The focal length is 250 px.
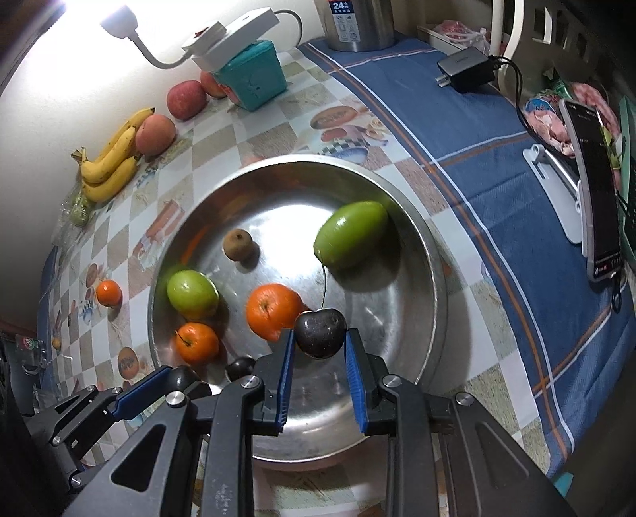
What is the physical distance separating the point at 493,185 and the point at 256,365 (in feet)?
0.757

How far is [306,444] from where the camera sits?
133 mm

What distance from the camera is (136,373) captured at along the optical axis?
207 mm

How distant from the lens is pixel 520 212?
15.4 cm

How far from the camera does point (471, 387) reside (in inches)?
5.23

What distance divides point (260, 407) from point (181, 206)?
0.849 feet

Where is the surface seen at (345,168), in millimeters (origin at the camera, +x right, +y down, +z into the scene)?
(21, -78, 168)

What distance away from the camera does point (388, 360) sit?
0.152 metres

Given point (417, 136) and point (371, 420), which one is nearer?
point (371, 420)

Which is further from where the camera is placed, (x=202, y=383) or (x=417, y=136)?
(x=417, y=136)

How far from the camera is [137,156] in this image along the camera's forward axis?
31.8cm

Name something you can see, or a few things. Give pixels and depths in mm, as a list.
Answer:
- stemmed cherry [320,332]: 116 mm

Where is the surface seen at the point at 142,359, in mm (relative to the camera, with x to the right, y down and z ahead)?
(-196, 96, 209)

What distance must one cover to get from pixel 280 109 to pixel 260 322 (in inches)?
10.42

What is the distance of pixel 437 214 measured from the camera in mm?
174

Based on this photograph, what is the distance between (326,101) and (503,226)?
238 millimetres

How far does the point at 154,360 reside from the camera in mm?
166

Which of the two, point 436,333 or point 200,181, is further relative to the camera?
point 200,181
